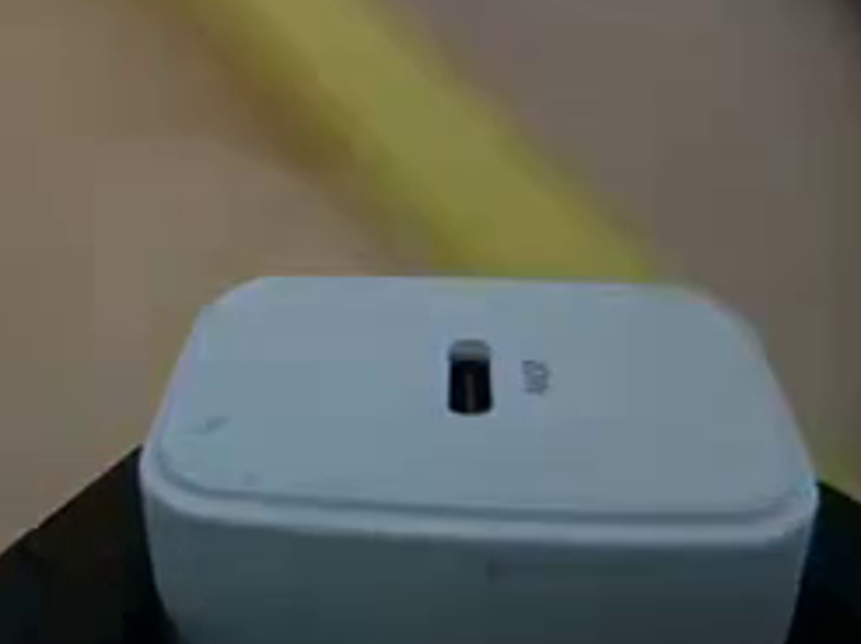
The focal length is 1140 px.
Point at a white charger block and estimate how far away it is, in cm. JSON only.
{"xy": [477, 484], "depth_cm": 6.6}
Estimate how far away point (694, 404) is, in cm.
7.1
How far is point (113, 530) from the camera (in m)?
0.079
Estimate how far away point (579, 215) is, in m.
0.127
